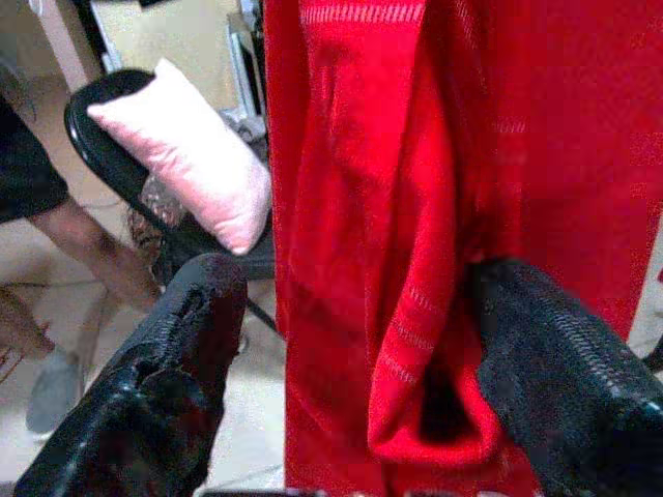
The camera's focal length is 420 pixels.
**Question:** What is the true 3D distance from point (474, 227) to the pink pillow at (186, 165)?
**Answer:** Around 778 millimetres

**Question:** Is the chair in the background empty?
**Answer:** No, it isn't

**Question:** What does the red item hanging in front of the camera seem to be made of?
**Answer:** It seems to be made of soft woven or knitted fabric.

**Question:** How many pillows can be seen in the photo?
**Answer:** Just one

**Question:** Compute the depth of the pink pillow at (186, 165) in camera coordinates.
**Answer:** Around 791 millimetres

